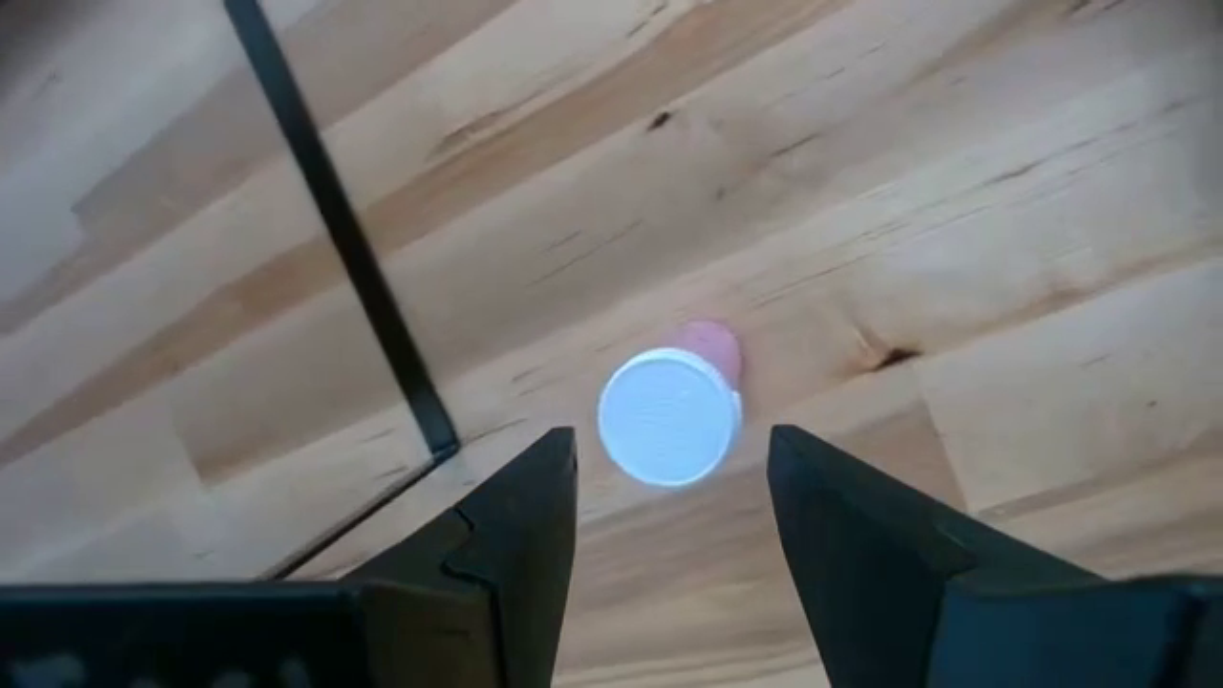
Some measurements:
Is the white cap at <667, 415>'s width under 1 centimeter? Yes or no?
No
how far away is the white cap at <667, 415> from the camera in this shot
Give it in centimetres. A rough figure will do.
The white cap at <667, 415> appears at a camera distance of 12 centimeters.
